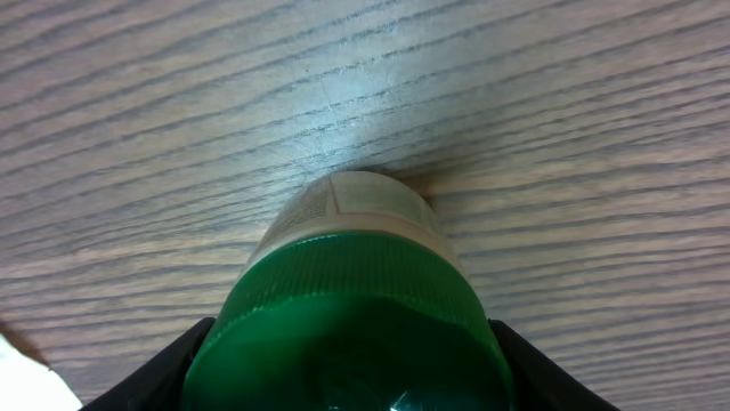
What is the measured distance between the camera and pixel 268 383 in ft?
0.22

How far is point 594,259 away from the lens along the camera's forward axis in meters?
0.15

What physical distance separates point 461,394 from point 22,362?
217mm

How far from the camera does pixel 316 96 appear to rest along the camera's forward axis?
146 mm

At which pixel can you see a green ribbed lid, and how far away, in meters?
[347, 331], 0.065 meters

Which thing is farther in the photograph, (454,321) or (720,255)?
(720,255)

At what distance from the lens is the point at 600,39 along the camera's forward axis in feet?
0.44

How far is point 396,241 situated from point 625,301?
0.422ft

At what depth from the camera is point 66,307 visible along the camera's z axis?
17.1cm

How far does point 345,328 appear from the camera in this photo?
6.4cm

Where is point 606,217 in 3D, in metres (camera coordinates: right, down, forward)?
(0.097, 0.005, 0.147)

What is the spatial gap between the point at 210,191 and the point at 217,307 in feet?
0.17

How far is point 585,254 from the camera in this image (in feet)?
0.49

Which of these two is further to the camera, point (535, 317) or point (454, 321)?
point (535, 317)

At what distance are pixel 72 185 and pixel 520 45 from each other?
0.635 ft

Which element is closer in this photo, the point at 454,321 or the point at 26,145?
the point at 454,321

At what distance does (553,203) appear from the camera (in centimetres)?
14.7

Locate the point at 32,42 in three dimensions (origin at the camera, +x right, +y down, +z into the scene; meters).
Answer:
(-0.134, -0.065, 0.150)
